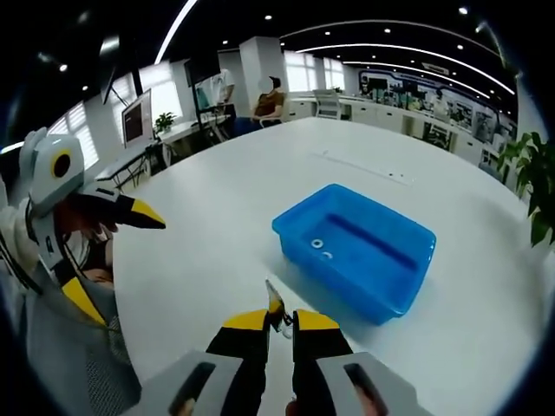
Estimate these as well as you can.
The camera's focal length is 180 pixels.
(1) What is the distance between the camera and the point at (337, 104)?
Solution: ~2109 mm.
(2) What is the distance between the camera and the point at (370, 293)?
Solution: ~131 mm.
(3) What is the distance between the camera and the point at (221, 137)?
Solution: ~2067 mm.
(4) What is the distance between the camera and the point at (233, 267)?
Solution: ~229 mm.
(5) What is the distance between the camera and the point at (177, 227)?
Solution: ~305 mm.
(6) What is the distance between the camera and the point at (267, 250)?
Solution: ~246 mm.
